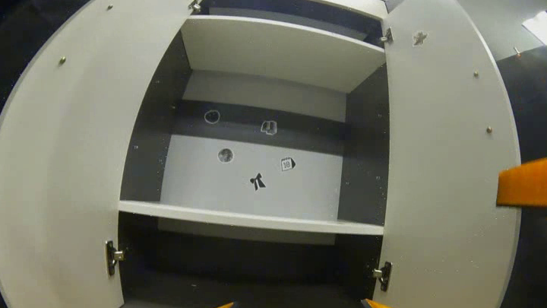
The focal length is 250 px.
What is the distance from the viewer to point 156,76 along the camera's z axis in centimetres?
44.1

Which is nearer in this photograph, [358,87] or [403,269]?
[403,269]

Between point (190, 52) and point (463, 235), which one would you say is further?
point (190, 52)

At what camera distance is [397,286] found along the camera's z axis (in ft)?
0.98

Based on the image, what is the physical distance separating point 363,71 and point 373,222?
45.2cm

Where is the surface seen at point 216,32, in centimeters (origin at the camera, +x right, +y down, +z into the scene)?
(-14.7, -34.6, 52.1)

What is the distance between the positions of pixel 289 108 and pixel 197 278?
0.58 metres

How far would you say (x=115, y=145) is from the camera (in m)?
0.31

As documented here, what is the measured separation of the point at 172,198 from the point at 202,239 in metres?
0.15

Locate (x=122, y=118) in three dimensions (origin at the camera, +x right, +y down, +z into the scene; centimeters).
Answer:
(-23.0, -7.3, 31.8)

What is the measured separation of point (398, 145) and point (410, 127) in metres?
0.05

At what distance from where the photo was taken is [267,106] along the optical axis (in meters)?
0.70

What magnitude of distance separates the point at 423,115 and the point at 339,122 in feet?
1.24

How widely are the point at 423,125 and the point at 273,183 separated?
1.387ft

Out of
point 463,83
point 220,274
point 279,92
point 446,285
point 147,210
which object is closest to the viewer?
point 446,285

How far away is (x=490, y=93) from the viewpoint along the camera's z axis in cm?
20.7

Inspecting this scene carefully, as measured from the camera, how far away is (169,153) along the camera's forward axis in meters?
0.63

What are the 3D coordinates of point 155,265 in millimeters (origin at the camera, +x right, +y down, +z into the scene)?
(-327, 314, 527)

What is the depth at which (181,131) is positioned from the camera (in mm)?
652

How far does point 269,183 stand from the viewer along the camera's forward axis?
0.65 m

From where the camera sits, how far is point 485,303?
13.7 centimetres

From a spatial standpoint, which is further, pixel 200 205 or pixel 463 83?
pixel 200 205

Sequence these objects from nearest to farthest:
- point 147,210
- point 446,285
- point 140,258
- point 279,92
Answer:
point 446,285
point 147,210
point 140,258
point 279,92
